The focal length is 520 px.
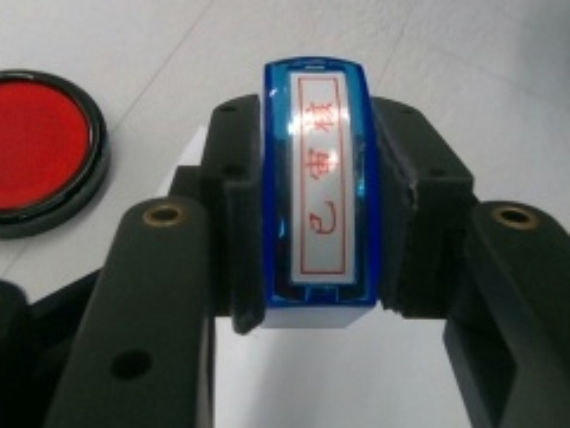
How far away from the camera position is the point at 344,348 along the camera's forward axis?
0.188 m

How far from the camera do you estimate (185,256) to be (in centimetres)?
7.1

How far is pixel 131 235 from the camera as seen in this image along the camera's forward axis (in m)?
0.075

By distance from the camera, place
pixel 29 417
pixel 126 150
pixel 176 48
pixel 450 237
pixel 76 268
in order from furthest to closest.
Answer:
1. pixel 176 48
2. pixel 126 150
3. pixel 76 268
4. pixel 450 237
5. pixel 29 417

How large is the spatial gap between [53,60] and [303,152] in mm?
169

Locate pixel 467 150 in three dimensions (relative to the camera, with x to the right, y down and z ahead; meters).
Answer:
(0.084, -0.029, 0.236)

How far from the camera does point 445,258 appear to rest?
91 millimetres

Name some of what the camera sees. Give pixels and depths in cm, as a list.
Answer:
- blue plastic rectangular stamp (320, 195): 10.0 cm

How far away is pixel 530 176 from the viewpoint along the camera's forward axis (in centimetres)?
23.6

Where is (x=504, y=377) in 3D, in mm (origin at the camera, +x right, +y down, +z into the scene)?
(32, 24, 77)

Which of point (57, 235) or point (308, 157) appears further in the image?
point (57, 235)

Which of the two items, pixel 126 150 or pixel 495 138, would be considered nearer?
pixel 126 150

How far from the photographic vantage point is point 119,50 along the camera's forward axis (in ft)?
0.748

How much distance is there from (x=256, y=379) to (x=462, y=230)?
0.113 m

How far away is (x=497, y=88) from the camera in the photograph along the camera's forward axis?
0.256 m

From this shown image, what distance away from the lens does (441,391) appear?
18.8cm

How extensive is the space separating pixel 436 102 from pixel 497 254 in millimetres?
188

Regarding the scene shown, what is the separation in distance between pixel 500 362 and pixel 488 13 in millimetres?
254
